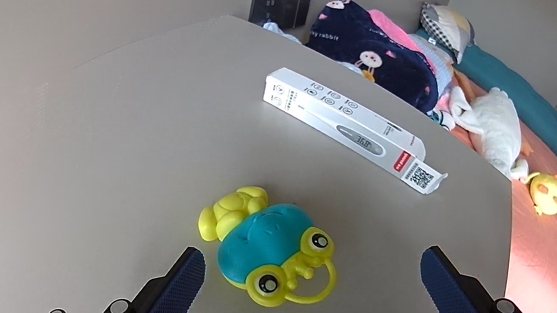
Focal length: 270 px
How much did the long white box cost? Can't tell from the photo.
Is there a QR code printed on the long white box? Yes, there is a QR code near one end of the box.
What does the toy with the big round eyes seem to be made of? It seems to be made of plastic.
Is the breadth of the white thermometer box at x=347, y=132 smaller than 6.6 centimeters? Yes.
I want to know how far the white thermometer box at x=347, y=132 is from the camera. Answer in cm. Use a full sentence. The camera's distance to the white thermometer box at x=347, y=132 comes out to 20.9 centimeters.
